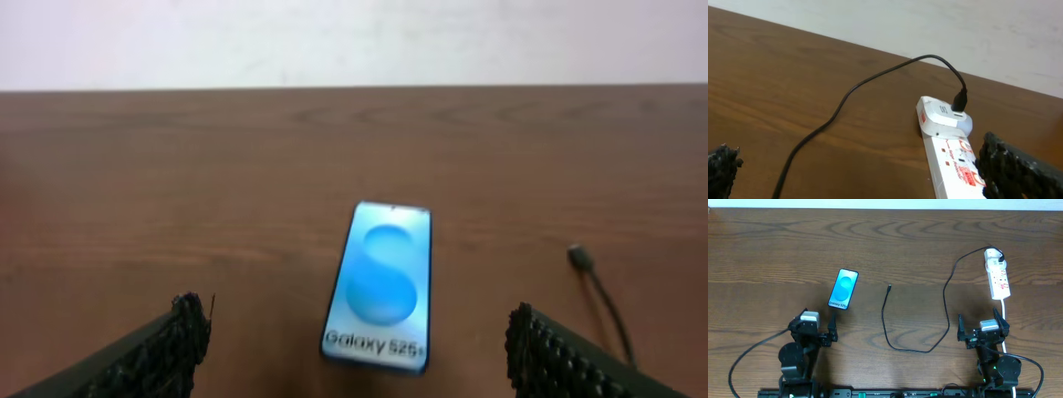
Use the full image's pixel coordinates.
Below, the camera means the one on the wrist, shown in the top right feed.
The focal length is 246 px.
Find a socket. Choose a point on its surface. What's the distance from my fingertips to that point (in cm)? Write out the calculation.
Where the fingertips would meet: at (849, 165), depth ≈ 9.5 cm
Socket: at (954, 161), depth ≈ 30.3 cm
Ahead = object depth - fingertip depth = 30.3 - 9.5 = 20.8 cm
Right of the fingertips ≈ 13.0 cm
Down from the fingertips ≈ 7.1 cm
Distance = √(ahead² + right² + down²) = √(20.8² + 13.0² + 7.1²) = 25.5 cm
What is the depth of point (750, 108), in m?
0.34
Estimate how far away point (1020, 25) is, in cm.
55.6
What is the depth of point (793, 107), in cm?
36.3
